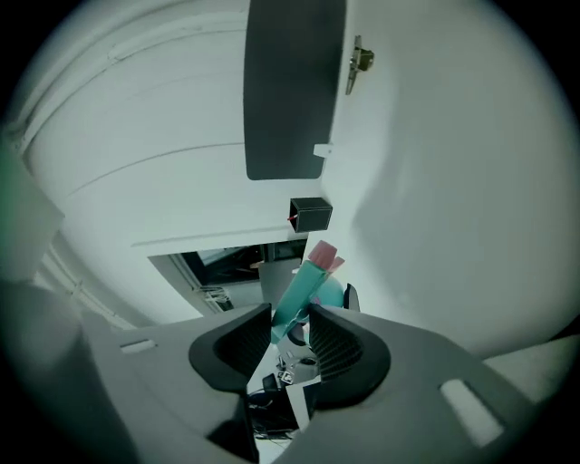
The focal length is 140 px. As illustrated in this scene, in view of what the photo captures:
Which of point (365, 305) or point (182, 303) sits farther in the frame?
point (182, 303)

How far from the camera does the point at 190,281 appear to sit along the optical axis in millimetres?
1035

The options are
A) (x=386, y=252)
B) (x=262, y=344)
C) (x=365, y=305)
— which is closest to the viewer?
(x=262, y=344)

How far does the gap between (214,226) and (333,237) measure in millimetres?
596

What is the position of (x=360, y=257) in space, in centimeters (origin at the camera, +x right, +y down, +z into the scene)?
(17.7, 6.3, 32.2)

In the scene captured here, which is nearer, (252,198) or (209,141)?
(209,141)

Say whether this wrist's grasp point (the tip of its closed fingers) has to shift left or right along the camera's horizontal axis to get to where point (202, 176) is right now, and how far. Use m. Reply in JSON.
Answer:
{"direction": "left", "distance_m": 0.376}

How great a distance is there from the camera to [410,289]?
0.190 metres

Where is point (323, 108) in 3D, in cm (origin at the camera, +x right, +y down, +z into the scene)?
(8.6, -33.1, 28.2)

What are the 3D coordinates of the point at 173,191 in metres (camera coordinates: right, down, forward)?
(-0.535, -0.190, 0.497)

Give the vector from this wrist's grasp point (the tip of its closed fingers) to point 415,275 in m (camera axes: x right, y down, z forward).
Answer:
(0.224, 0.022, 0.077)

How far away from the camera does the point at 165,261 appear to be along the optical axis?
0.761 m

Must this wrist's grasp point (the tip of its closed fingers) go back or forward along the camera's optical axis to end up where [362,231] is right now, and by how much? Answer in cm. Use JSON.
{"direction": "forward", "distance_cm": 19.8}

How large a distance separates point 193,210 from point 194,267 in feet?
2.455

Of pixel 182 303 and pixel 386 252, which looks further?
pixel 182 303

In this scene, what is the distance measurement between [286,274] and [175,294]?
37.27 inches

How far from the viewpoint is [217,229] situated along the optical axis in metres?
0.690

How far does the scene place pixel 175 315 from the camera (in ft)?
3.564

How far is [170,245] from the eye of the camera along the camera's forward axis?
2.056 feet

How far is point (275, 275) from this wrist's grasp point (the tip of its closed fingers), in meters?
0.676

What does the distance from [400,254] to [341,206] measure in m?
0.206

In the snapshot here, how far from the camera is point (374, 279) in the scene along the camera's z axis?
27.7 cm

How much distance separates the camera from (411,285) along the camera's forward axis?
18.9 cm

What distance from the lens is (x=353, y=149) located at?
0.283m

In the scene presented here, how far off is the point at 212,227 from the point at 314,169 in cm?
59.3

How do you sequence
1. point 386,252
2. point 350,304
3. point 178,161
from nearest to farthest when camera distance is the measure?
point 350,304 < point 386,252 < point 178,161

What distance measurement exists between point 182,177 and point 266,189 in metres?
0.391
